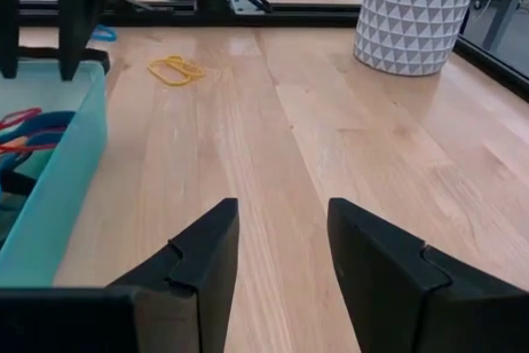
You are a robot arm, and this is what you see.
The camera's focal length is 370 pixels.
1. How far in front of the end effector tip, along its axis, is the white planter seen at (x=416, y=4)? Tell me briefly.
36.9 cm along the approach axis.
2. What's the left-right and up-down distance between where the gripper is pointing and the white planter seen at (x=416, y=4)? Tell me briefly.
Correction is 18.8 cm right and 6.2 cm up.
